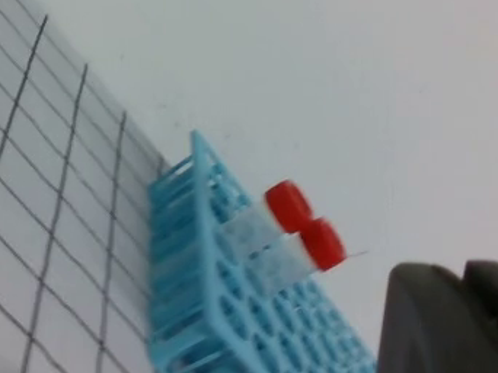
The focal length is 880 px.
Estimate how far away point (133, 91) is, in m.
0.692
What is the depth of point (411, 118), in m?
0.692
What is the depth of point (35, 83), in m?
0.571
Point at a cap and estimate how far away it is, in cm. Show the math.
Location: (286, 201)
Edges: (276, 186), (303, 228)
Size in pixels = √((303 − 276)² + (228 − 186)²) = 50 px
Actual size ≈ 2.8 cm
Depth = focal length × actual size / size in pixels = 880 × 2.8 / 50 = 49.3 cm
